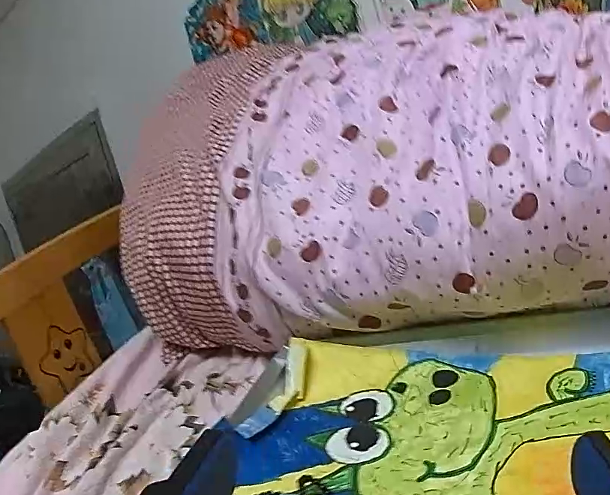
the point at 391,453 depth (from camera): 316 millimeters
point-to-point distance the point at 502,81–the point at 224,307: 353 millimeters
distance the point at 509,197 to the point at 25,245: 2280 millimeters
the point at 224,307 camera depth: 493 millimeters
